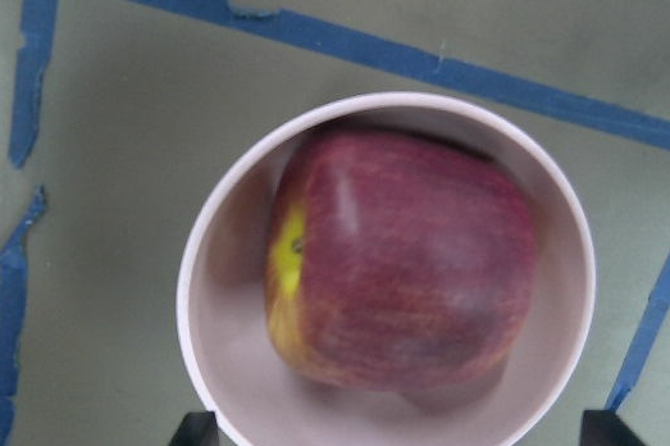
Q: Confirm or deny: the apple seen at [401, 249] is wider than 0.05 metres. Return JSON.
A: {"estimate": true}
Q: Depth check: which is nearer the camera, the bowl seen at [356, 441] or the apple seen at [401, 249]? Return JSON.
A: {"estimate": "apple"}
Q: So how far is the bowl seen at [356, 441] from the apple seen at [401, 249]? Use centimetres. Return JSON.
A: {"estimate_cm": 8.6}
